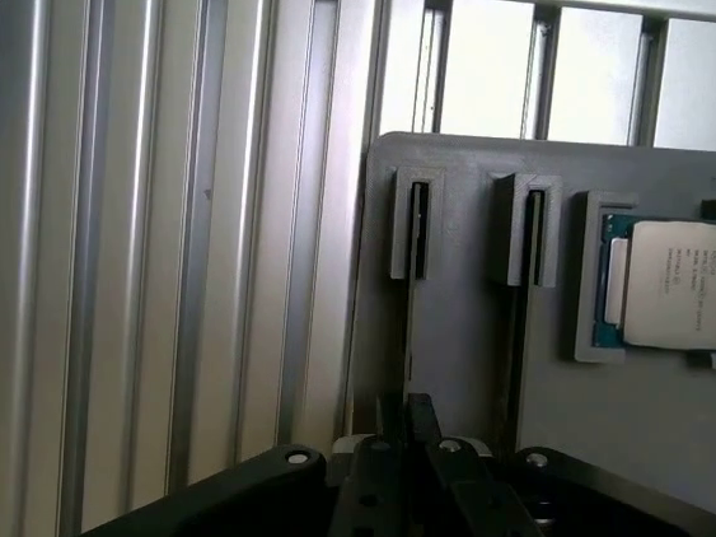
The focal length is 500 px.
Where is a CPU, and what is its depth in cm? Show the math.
Position in the image: (675, 284)
Opposite edges: (673, 349), (680, 220)
Apparent size = sqrt((680 - 673)^2 + (349 - 220)^2) = 129 px
Actual size ≈ 4.3 cm
Depth = focal length * actual size / apparent size = 500 * 4.3 / 129 = 16.7 cm
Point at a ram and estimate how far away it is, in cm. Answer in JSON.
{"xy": [416, 234], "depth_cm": 15.9}
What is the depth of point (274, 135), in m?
0.18
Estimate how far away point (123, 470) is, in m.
0.19
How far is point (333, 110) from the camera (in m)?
0.18
